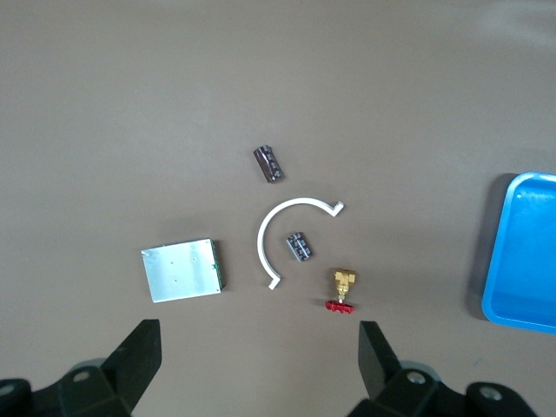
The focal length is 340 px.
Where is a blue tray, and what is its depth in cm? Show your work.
Location: (519, 290)
Endpoints: (519, 175), (519, 327)
Size in pixels = 327 − 175 = 152 px
True size ≈ 25.8 cm
Depth = focal length × true size ÷ size in pixels = 340 × 25.8 ÷ 152 = 57.7 cm
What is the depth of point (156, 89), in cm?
60.8
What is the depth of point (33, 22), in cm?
61.3
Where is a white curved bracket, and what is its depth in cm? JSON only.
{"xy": [333, 210], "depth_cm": 58.3}
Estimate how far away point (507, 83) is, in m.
0.565
